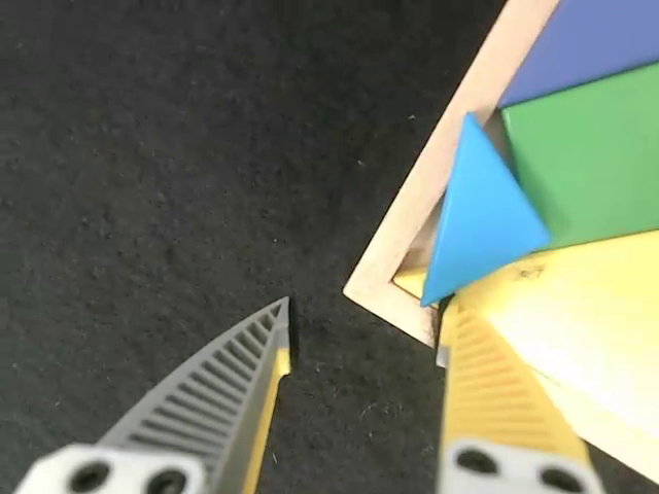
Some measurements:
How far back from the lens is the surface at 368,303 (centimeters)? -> about 13.2 centimeters
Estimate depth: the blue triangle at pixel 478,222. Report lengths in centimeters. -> about 11.1 centimeters
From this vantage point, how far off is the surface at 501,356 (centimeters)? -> about 10.2 centimeters
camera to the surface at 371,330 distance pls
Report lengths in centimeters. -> about 14.2 centimeters
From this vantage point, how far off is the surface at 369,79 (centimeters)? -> about 12.2 centimeters
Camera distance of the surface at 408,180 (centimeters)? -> about 12.2 centimeters
